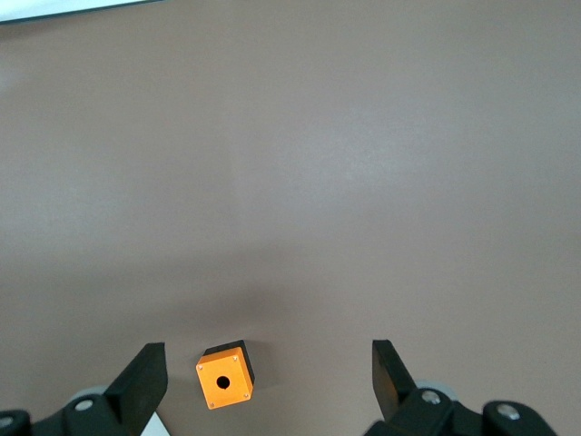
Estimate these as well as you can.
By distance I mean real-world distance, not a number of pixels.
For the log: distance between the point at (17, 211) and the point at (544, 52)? 93.5 cm
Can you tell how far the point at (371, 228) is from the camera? 60.1 cm
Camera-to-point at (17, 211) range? 60.9 cm
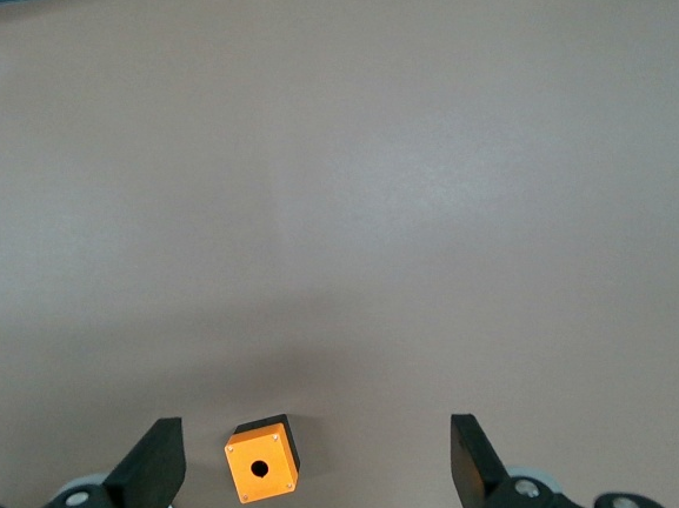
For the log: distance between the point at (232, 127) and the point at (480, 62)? 33.3 cm
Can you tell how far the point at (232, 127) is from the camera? 60.1 cm
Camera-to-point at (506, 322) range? 60.1 cm
